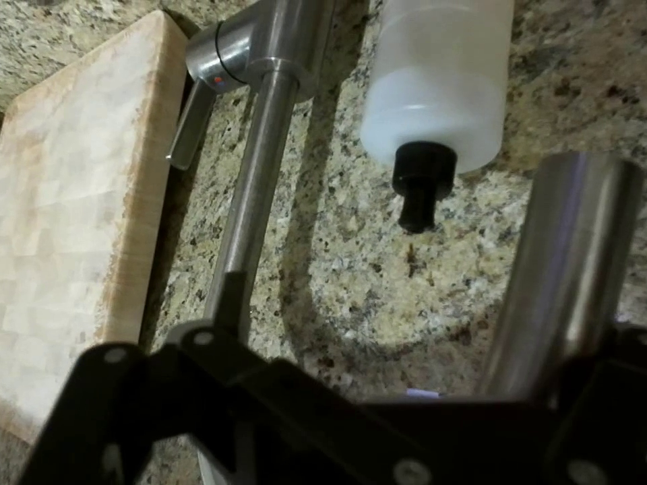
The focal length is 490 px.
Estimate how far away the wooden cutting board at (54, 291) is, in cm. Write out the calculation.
Actual span ≈ 37.5 cm
Edges: (18, 436), (121, 32)
Span in the image = √((121 − 18)² + (436 − 32)²) = 417 px
Depth = focal length × actual span ÷ span in the image = 490 × 37.5 ÷ 417 = 44.1 cm
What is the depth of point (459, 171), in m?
0.23
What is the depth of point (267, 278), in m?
0.34
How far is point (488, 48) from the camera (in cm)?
21.2
